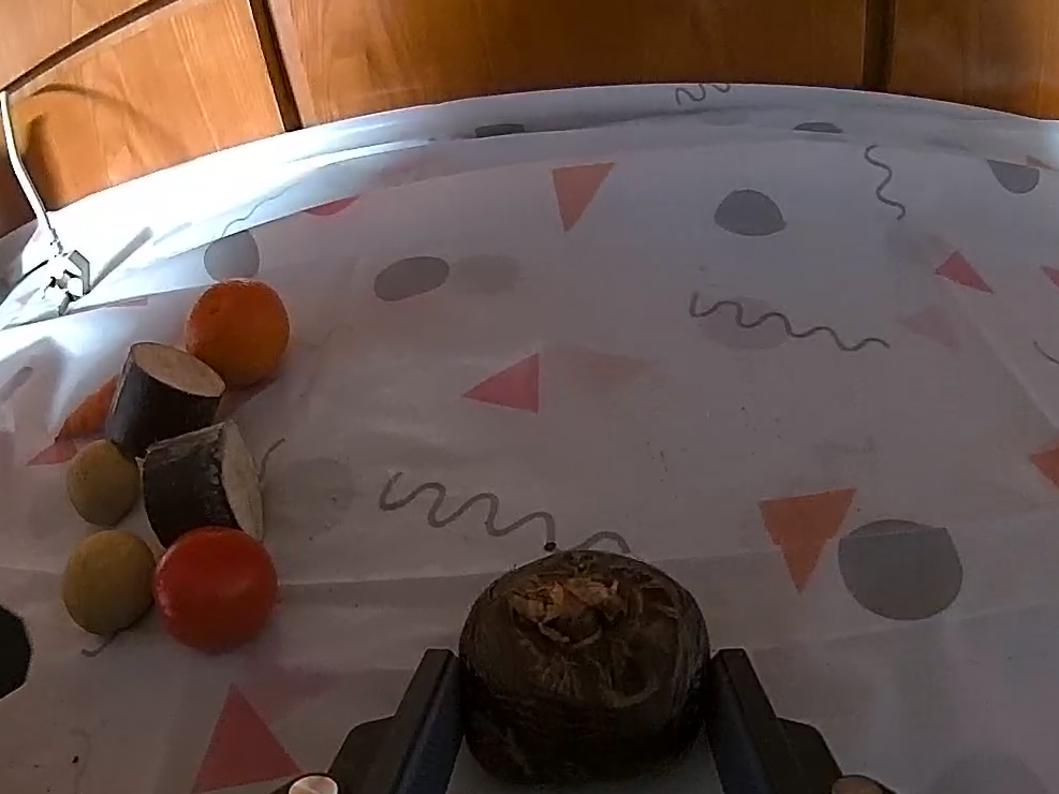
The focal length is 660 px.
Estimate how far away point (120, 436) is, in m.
0.167
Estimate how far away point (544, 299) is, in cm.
22.5
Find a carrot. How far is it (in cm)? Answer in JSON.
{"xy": [84, 421], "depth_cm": 19.6}
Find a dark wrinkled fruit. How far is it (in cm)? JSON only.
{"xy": [585, 652], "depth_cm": 10.7}
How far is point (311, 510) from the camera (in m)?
0.167
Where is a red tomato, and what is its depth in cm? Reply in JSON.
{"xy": [215, 581], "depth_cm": 12.8}
